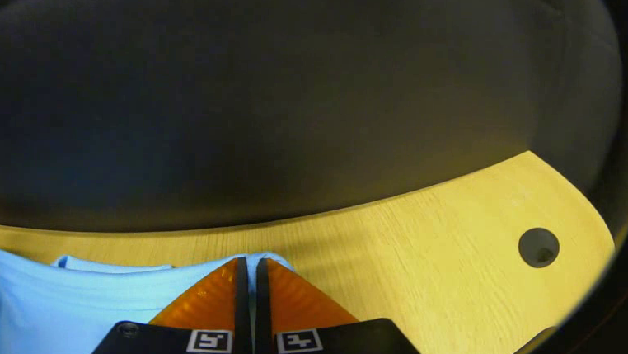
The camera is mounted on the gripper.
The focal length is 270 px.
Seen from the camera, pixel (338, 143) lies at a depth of 16.0 centimetres.
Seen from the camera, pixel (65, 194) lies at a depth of 14.1 centimetres.
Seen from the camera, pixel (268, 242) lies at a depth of 20.6 centimetres.
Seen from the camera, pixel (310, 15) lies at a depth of 9.4 centimetres.
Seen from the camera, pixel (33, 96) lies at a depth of 7.3 centimetres.
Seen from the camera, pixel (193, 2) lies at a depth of 7.4 centimetres.
